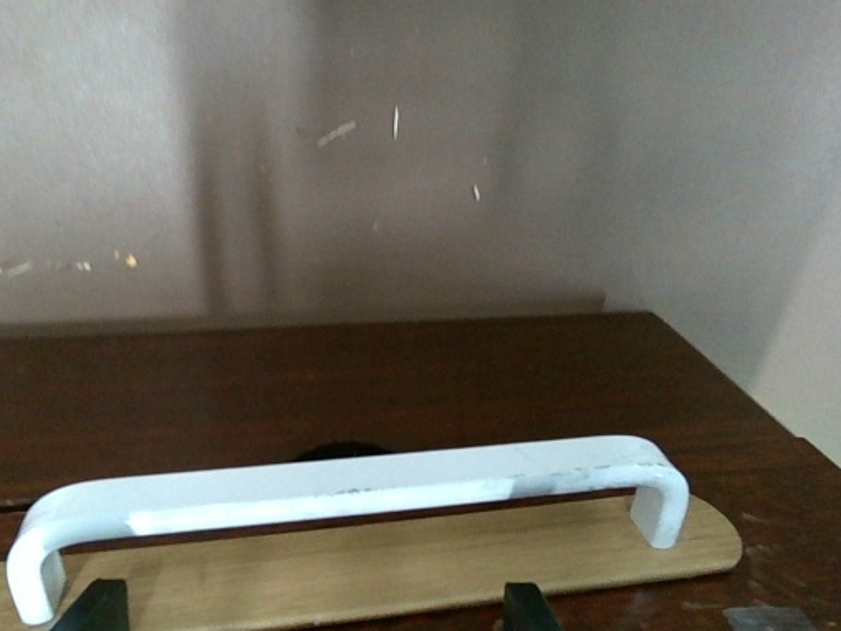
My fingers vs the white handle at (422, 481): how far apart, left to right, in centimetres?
Right by 2.6 centimetres.
